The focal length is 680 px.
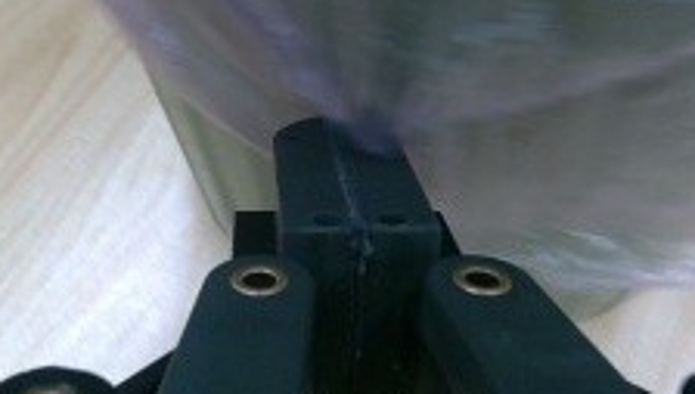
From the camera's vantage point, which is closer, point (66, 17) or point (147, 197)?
point (147, 197)

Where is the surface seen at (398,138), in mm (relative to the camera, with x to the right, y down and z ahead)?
(9, -10, 119)

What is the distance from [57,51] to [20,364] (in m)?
0.122

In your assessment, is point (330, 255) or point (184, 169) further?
point (184, 169)

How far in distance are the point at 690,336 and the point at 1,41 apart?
24.6cm

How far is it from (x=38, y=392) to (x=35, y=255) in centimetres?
14.5

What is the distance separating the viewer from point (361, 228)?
0.284ft

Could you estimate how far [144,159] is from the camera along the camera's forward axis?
0.211 metres

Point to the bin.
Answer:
(218, 169)

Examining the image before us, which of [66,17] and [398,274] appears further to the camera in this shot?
[66,17]

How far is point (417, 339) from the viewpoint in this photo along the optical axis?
0.285 feet

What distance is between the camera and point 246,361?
6.4 cm

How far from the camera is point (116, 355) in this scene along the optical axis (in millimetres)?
174

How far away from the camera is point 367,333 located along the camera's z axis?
8.9cm

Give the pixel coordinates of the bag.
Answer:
(553, 29)

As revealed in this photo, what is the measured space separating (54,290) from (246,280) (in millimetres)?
128

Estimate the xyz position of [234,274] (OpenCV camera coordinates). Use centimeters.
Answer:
(-1.3, 0.9, 7.8)

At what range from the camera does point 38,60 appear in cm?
23.6

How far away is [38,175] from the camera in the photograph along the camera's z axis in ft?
0.677
